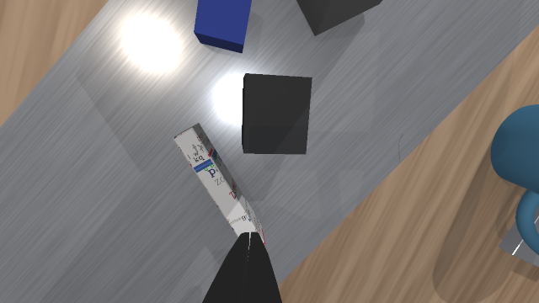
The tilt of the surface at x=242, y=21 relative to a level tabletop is 0°.
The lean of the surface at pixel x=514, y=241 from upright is 0°.
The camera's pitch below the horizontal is 75°.
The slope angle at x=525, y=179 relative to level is 84°.
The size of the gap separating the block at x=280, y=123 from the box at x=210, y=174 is 1.8 cm.
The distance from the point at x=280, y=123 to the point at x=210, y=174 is 4.9 cm.
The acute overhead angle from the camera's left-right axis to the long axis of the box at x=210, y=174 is 62°.
